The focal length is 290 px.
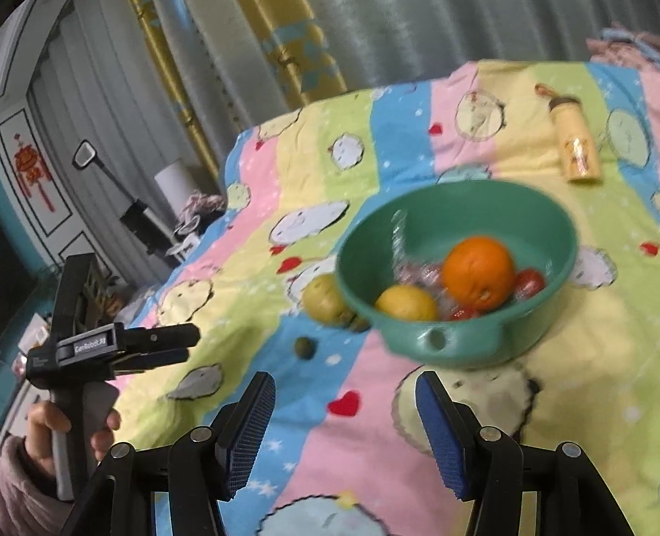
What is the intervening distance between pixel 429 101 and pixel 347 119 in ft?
0.574

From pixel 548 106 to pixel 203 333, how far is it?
2.206 ft

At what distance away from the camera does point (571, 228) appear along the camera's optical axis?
158 mm

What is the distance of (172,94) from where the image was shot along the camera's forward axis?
104.2 cm

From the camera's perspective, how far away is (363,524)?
0.130m

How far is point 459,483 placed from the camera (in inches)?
2.24

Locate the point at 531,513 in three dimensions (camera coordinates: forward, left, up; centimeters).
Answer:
(9.1, -11.3, -13.5)

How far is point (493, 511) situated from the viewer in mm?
39

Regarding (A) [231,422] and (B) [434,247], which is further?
(B) [434,247]

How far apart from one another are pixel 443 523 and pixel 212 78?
4.529 feet

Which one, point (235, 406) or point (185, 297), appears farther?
point (185, 297)

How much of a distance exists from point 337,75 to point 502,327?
104.9 cm

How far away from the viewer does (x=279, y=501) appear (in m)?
0.162

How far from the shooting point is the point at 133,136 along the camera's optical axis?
49.20 inches

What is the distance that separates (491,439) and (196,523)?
78 millimetres

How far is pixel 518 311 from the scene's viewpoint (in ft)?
0.442

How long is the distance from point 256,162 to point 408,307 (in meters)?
0.624

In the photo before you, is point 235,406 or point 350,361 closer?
point 235,406

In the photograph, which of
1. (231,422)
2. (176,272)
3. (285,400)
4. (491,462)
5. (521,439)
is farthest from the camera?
(176,272)

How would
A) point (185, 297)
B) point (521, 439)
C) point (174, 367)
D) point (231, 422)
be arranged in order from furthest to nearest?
1. point (185, 297)
2. point (174, 367)
3. point (521, 439)
4. point (231, 422)

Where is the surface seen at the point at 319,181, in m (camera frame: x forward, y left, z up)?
(0.643, 0.026, 0.194)

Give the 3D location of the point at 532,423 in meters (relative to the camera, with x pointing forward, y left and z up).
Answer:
(0.137, -0.131, -0.097)

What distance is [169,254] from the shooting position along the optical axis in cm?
81.8
